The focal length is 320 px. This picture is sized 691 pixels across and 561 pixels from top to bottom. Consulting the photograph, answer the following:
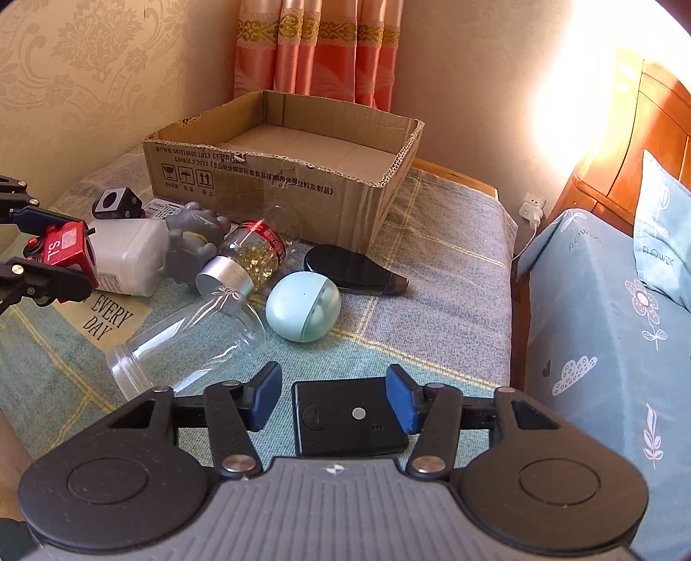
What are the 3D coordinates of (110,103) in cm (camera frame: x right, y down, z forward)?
(-34.0, -29.3, 33.2)

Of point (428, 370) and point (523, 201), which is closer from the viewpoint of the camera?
point (428, 370)

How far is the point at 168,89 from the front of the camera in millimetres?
426

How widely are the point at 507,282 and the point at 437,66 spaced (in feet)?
2.97

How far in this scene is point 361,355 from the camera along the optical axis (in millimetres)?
222

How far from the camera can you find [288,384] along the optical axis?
20.1 cm

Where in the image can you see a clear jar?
[190, 341]

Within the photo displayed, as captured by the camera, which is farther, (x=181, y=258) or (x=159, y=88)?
(x=159, y=88)

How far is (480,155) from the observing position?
38.19 inches

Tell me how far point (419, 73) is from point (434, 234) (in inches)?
33.76

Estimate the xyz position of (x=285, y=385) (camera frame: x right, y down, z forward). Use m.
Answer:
(-0.032, 0.057, 0.200)

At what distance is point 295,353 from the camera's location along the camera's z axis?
0.709 feet

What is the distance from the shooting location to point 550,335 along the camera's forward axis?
655mm

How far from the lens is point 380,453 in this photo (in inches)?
6.72

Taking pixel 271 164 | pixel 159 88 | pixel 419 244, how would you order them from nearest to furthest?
pixel 271 164, pixel 419 244, pixel 159 88

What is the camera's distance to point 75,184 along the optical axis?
1.042 feet

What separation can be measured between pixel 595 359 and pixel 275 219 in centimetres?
60.6

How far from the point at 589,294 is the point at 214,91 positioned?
913 mm
